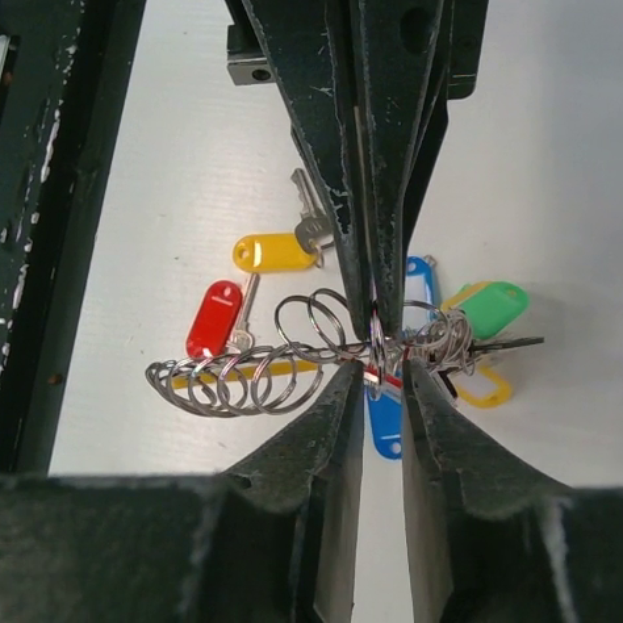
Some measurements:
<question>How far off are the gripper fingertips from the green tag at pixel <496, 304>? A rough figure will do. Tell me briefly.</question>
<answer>The fingertips are 15 centimetres from the green tag at pixel <496, 304>.</answer>
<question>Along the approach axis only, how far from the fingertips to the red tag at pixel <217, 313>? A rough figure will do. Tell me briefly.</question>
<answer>About 12 centimetres, forward only.</answer>
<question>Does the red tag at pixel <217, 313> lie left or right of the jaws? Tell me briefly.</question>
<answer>Left.</answer>
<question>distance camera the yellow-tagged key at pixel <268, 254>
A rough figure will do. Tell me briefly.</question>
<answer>Approximately 32 centimetres.</answer>
